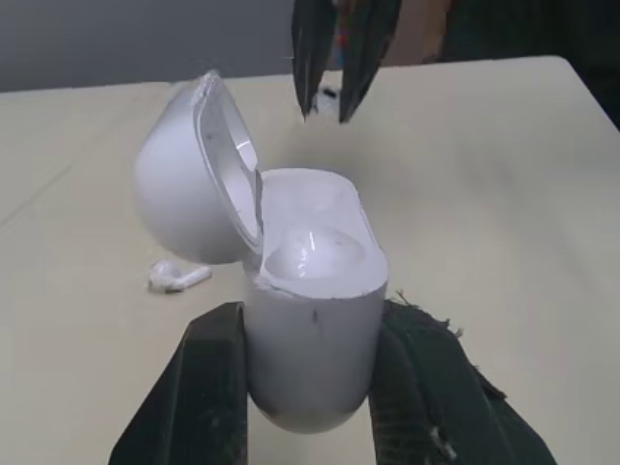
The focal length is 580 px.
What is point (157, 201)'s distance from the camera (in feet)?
0.25

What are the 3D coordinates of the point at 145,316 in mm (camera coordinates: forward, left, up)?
(257, 76, -39)

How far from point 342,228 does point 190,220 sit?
0.02 m

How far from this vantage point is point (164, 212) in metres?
0.07

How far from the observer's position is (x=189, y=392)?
0.07 metres

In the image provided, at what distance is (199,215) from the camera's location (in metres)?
0.07

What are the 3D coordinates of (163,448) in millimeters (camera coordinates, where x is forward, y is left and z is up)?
(61, 16, -24)

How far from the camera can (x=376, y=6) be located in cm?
24.2

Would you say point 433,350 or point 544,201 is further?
point 544,201

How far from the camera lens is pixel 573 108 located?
453 mm

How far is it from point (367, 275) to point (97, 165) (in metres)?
0.39

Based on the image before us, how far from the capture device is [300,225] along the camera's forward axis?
8.4 centimetres

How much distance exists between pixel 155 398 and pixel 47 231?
1.015ft

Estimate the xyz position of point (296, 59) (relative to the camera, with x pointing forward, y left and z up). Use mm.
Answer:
(261, 7, 77)

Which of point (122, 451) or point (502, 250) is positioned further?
point (502, 250)

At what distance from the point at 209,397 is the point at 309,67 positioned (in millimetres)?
215

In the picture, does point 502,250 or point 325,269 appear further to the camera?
point 502,250

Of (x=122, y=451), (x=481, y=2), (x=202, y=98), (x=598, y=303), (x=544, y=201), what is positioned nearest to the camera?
(x=122, y=451)

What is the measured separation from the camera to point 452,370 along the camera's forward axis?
7.1 cm

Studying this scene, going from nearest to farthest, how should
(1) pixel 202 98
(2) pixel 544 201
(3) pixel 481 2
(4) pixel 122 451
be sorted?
(4) pixel 122 451 < (1) pixel 202 98 < (2) pixel 544 201 < (3) pixel 481 2

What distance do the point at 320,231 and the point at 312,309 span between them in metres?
0.01

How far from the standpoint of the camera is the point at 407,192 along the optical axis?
345 mm

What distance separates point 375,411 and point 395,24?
0.656 feet
